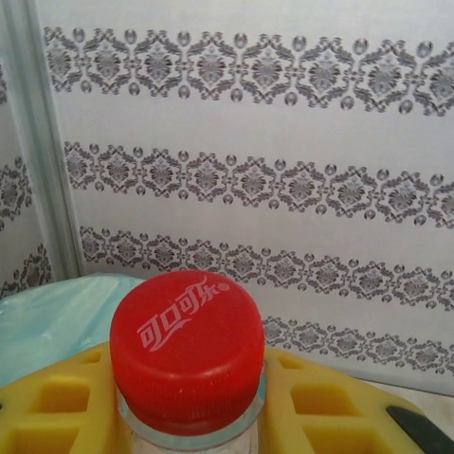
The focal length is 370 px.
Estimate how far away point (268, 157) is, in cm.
45.3
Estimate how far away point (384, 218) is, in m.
0.466
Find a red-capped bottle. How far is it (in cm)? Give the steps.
Location: (188, 351)
Edges: (112, 362), (263, 362)
Span in pixels = 263 − 112 = 151 px
True span ≈ 2.7 cm
Depth = focal length × true span / span in pixels = 370 × 2.7 / 151 = 6.6 cm
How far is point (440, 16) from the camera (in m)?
0.344
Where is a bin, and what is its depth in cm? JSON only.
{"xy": [8, 335], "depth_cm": 33.7}
